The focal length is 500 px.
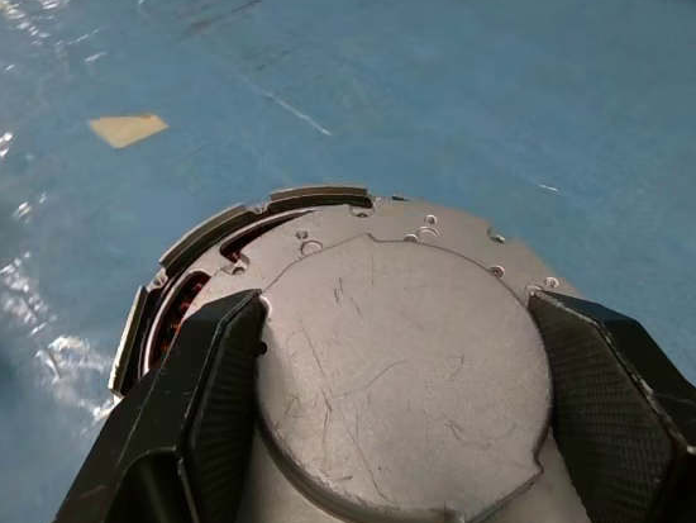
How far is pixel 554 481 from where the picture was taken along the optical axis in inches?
3.23

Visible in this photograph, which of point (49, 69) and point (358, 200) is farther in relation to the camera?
point (49, 69)

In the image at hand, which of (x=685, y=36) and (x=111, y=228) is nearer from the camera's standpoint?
(x=111, y=228)

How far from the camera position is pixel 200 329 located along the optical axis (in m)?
0.082

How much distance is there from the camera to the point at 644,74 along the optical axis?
22.8 centimetres

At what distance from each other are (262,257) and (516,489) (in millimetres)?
67

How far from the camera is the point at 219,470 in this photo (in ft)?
0.234

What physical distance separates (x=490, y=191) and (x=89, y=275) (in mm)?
146

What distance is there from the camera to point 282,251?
0.112m

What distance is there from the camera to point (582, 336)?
8.3cm

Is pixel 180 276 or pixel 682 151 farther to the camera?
pixel 682 151

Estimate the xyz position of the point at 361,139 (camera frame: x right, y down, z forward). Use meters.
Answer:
(0.005, -0.050, 0.205)

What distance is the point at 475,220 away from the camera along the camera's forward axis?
117mm

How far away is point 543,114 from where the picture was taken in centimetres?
21.2

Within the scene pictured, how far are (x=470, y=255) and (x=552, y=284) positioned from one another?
18 millimetres

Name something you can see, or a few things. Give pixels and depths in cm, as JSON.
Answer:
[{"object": "lid", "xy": [400, 359], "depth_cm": 9.0}]

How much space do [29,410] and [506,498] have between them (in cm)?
13.2

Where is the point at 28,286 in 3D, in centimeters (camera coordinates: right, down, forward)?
(-10.8, 0.9, 16.5)
